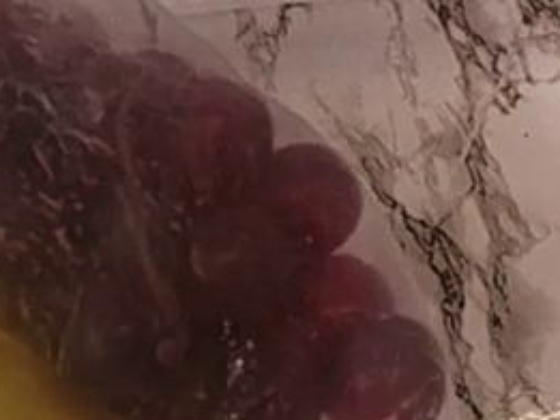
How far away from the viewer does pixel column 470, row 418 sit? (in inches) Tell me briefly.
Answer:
Pixel column 470, row 418 is at a depth of 9.0 in.
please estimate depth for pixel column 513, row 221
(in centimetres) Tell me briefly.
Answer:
Pixel column 513, row 221 lies at roughly 25.0 cm from the camera.
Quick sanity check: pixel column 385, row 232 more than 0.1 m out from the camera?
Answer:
yep
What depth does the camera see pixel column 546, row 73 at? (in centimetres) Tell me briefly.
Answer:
Relative to the camera, pixel column 546, row 73 sits at a depth of 26.8 cm.
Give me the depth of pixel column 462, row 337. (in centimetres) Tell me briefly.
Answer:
Pixel column 462, row 337 sits 23.8 cm from the camera.
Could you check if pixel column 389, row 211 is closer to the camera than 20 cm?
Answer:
nope
